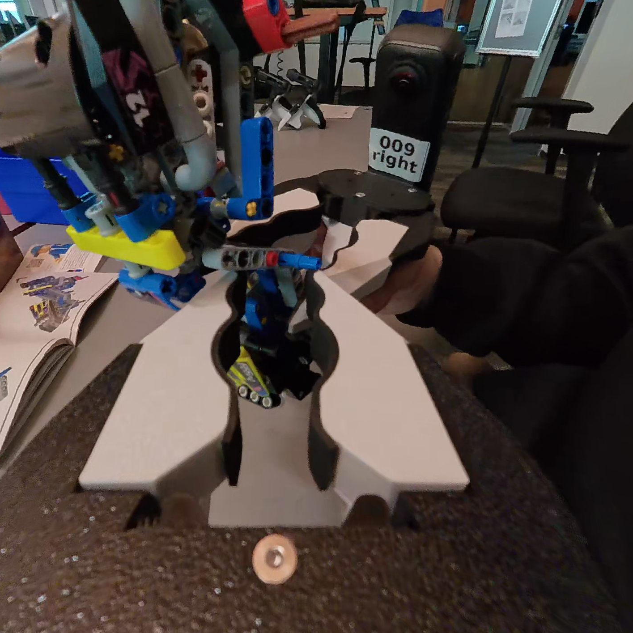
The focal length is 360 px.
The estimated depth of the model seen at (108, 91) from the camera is 7.7 cm.
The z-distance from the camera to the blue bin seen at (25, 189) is 48.0 cm.
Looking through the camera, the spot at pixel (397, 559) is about 5.2 cm away.
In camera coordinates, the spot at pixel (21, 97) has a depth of 7.7 cm.
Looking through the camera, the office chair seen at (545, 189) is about 128.5 cm away.
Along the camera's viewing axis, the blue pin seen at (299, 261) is 13.5 cm out.
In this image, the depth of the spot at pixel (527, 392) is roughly 27.9 cm.
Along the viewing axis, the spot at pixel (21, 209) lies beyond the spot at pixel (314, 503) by 27.3 cm.
